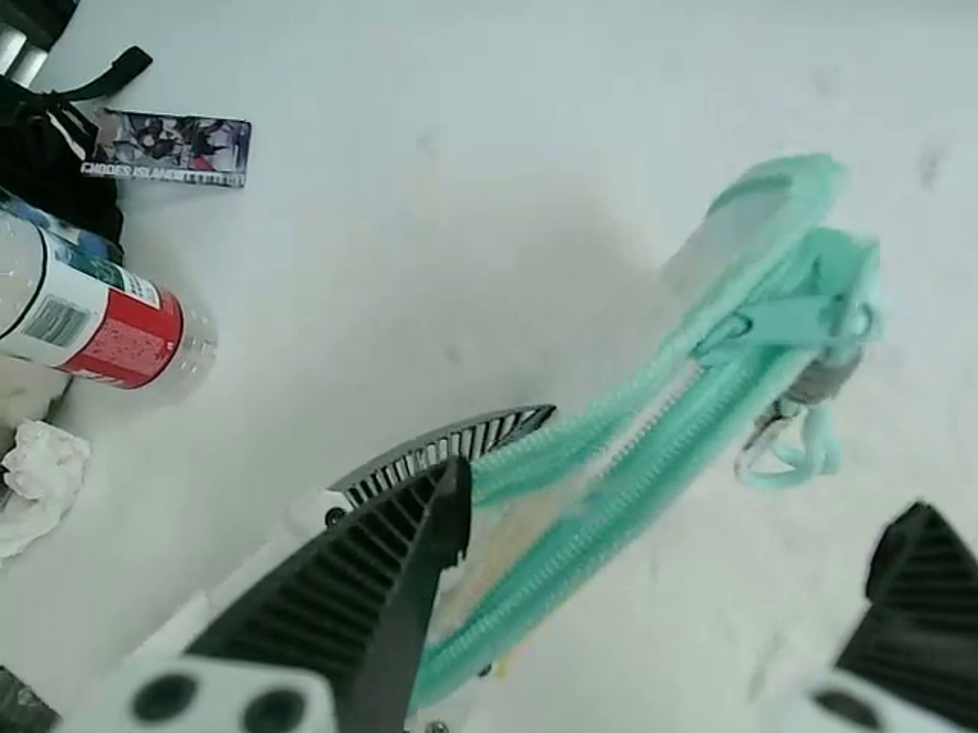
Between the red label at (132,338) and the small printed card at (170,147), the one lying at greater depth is the small printed card.
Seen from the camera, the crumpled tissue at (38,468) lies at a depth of 41 centimeters.
